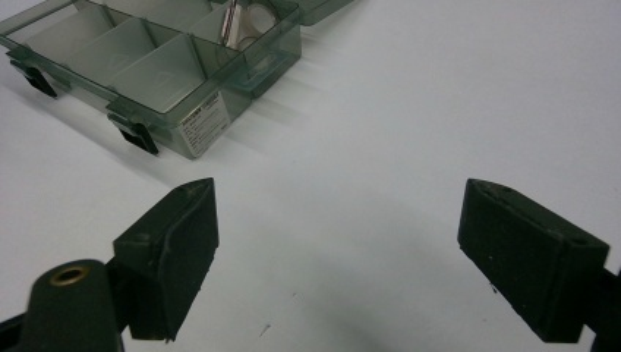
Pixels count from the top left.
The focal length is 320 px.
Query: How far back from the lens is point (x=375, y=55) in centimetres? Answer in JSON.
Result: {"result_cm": 25.1}
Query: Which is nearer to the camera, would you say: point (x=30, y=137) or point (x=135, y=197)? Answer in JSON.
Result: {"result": "point (x=135, y=197)"}
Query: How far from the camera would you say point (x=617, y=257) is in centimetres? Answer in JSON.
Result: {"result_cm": 14.5}
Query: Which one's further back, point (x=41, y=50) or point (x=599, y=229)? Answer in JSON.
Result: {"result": "point (x=41, y=50)"}
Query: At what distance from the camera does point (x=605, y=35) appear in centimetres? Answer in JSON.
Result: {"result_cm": 24.4}
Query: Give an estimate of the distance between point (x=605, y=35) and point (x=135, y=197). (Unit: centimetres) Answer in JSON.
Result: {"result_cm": 35.6}
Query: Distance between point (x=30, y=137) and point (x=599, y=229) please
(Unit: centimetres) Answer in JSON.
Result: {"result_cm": 34.9}
